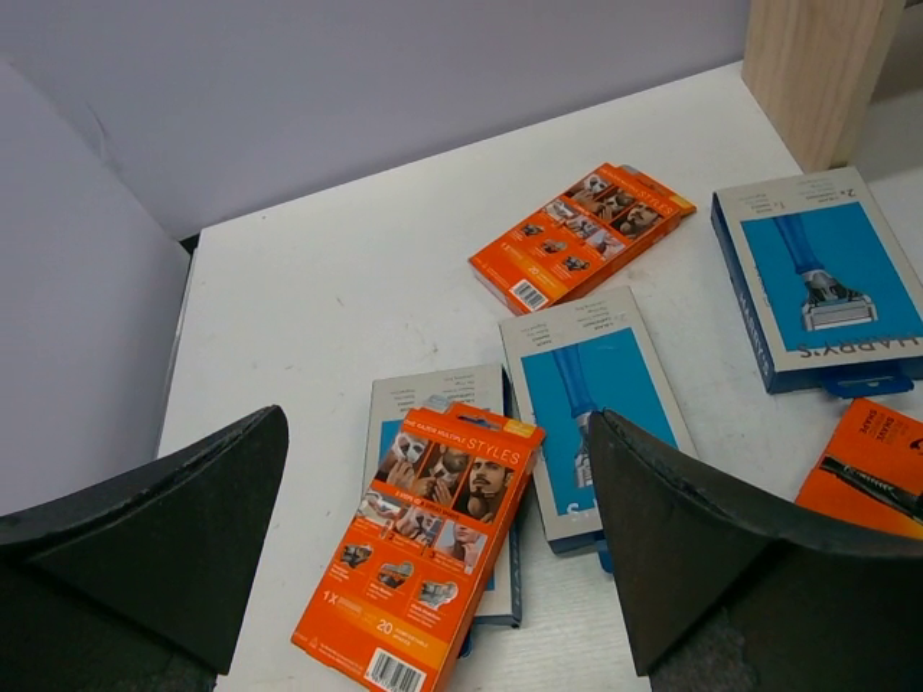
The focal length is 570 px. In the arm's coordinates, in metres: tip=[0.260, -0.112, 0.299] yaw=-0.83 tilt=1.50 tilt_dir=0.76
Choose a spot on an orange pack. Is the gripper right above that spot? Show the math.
Orange pack: pixel (395, 599)
Where the gripper would land: (560, 619)
Offset right in the image ≈ -0.095 m
Offset up in the image ≈ 0.004 m
Image right, in the arm's axes = (cos(yaw), sin(yaw)) = (cos(-0.83), sin(-0.83)) = (0.675, -0.738)
Image up, in the arm's axes = (-sin(yaw), cos(yaw)) = (0.738, 0.675)
Move = offset right × image right + offset up × image up = -0.095 × (0.675, -0.738) + 0.004 × (0.738, 0.675) = (-0.061, 0.073) m
Goal = tip + move = (0.260, -0.112) + (-0.061, 0.073) = (0.199, -0.039) m
Distance to move = √((-0.061)² + 0.073²) = 0.095 m
Lined up (within 0.02 m)? 0.095 ≥ 0.02, so no
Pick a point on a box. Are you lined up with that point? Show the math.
Box: pixel (828, 289)
Where the gripper would land: (560, 619)
Offset right in the image ≈ 0.221 m
Offset up in the image ≈ 0.212 m
Image right, in the arm's axes = (cos(yaw), sin(yaw)) = (cos(-0.83), sin(-0.83)) = (0.675, -0.738)
Image up, in the arm's axes = (-sin(yaw), cos(yaw)) = (0.738, 0.675)
Move = offset right × image right + offset up × image up = 0.221 × (0.675, -0.738) + 0.212 × (0.738, 0.675) = (0.306, -0.020) m
Goal = tip + move = (0.260, -0.112) + (0.306, -0.020) = (0.566, -0.132) m
Distance to move = √(0.306² + (-0.020)²) = 0.307 m
Lined up (within 0.02 m)? 0.307 ≥ 0.02, so no
